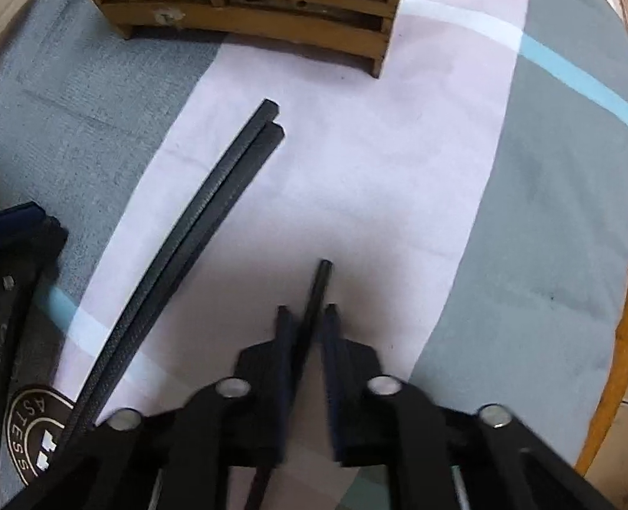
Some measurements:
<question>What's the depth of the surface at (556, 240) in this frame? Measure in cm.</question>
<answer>Around 12.3 centimeters.</answer>
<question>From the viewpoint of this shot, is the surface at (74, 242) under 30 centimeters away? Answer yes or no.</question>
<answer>Yes.</answer>
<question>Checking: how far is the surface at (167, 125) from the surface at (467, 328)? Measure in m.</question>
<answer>Around 0.146 meters.</answer>
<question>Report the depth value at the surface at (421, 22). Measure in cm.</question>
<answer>Around 14.1 centimeters.</answer>
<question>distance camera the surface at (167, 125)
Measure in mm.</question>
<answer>Around 141 millimeters.</answer>
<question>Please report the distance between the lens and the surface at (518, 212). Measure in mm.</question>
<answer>Around 126 millimeters.</answer>
